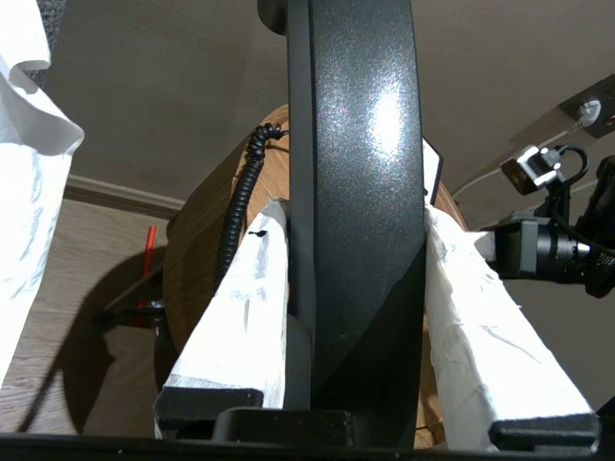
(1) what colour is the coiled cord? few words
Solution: black
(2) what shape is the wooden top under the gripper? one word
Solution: round
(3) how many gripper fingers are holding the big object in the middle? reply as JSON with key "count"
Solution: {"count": 2}
(4) Compute the depth of the phone handset near column 355, row 161 in camera coordinates. Round it. Tell me briefly.
Solution: Somewhere near 9 centimeters.
(5) How far is the surface at column 514, row 70 from where the picture was taken? Round it. Answer in a sentence.
Solution: I'd estimate 62 centimeters.
(6) Camera distance of the surface at column 164, row 159? Round it. Tell me briefly.
Solution: Roughly 74 centimeters from the viewpoint.
(7) Depth estimate for the surface at column 150, row 29, please. Round it. Tell me briefly.
Solution: Depth: 50 centimeters.
